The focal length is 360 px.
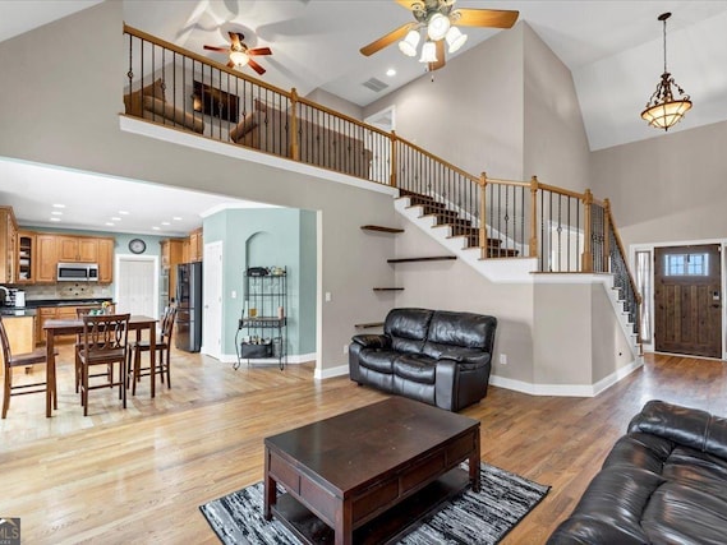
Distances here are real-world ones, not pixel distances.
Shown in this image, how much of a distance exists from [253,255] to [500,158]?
453cm

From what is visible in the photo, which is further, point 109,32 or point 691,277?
point 691,277

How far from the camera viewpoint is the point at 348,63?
6685 mm

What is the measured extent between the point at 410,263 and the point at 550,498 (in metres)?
3.93

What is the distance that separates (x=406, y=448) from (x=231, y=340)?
193 inches

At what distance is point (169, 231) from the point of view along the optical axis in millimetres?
9119

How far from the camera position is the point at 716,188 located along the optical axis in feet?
22.0

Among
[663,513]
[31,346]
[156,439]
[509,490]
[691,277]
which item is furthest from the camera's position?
[691,277]

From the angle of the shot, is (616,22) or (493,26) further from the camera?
(616,22)

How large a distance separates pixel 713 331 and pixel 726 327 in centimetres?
18

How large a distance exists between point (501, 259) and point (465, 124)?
3167 millimetres

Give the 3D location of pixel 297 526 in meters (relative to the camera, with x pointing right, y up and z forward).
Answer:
(-0.36, -1.39, 1.97)

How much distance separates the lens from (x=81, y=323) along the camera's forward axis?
3.96m

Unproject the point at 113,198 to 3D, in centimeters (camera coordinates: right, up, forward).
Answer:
(-396, 117, 557)

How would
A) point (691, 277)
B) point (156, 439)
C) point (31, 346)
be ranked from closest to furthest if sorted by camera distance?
point (156, 439), point (31, 346), point (691, 277)

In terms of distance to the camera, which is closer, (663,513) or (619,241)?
(663,513)

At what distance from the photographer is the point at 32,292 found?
7.84 meters

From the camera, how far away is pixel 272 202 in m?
4.54

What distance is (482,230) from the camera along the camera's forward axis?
4.94m

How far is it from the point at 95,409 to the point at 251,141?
424cm

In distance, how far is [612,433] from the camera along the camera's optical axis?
11.4 ft

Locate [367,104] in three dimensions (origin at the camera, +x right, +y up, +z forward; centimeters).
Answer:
(8, 395, 854)

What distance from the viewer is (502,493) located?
245cm
